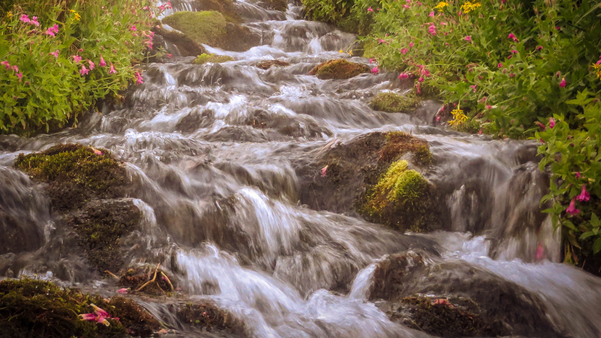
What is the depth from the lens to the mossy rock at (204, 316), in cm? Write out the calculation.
Edge pixels: (180, 307), (238, 326)
True size across the view ≈ 33.9 cm
Apparent size = √((238 − 180)² + (326 − 307)²) = 61 px
Focal length ≈ 530 px
Depth = focal length × true size / apparent size = 530 × 33.9 / 61 = 294.5 cm
